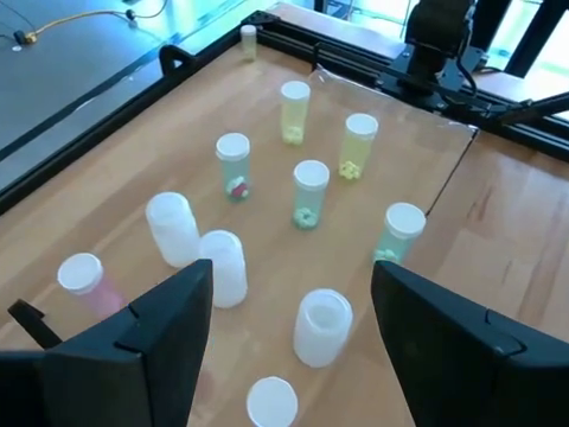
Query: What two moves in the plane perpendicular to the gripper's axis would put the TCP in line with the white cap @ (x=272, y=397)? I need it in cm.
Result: left by 0.2; down by 10.1
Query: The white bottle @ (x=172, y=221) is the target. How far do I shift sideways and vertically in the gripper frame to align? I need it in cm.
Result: left by 6.9; down by 3.9
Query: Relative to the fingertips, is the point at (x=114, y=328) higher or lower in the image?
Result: Lower
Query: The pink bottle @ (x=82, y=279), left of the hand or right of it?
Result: left
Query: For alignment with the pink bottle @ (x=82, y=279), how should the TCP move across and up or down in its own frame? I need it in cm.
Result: left by 12.0; down by 6.4
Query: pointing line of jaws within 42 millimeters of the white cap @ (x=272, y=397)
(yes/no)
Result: No
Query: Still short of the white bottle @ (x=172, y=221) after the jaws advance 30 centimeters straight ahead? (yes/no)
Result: No
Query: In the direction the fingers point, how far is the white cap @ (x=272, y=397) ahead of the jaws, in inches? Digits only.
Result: 2.3
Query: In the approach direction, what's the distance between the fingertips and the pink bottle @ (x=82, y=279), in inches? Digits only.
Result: 4.6
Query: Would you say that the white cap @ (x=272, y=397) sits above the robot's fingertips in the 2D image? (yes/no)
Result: No
